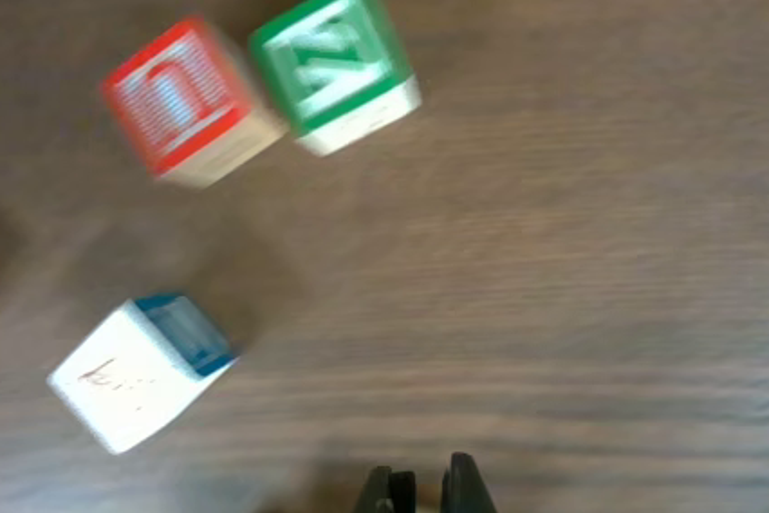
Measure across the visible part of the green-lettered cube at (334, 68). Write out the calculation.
Actual size ≈ 3.4 cm
Opposite edges: (274, 99), (395, 38)
Size in pixels = √((395 − 274)² + (99 − 38)²) = 136 px
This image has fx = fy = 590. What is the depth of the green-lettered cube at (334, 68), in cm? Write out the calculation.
Depth = focal length × actual size ÷ size in pixels = 590 × 3.4 ÷ 136 = 14.8 cm
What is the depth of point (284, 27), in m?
0.147
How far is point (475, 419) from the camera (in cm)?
18.1
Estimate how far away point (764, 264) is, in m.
0.168
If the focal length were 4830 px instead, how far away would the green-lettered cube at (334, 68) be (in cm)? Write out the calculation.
Depth = focal length × actual size ÷ size in pixels = 4830 × 3.4 ÷ 136 = 120.8 cm
